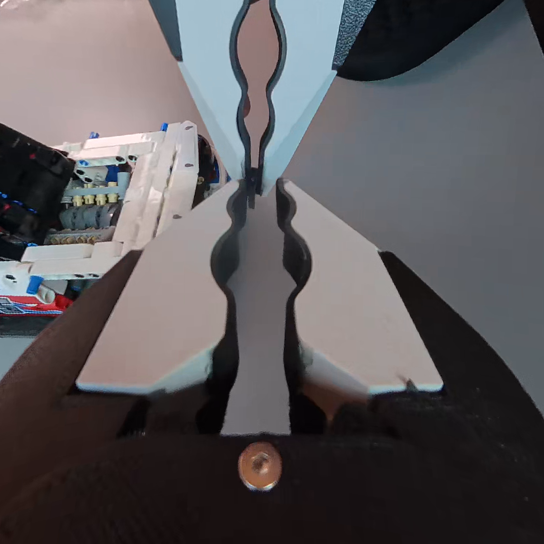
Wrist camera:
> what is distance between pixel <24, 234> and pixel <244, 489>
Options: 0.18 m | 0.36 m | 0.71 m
0.18 m
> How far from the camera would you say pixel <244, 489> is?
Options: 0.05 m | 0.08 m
0.05 m
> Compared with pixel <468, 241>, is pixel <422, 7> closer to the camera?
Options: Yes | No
No
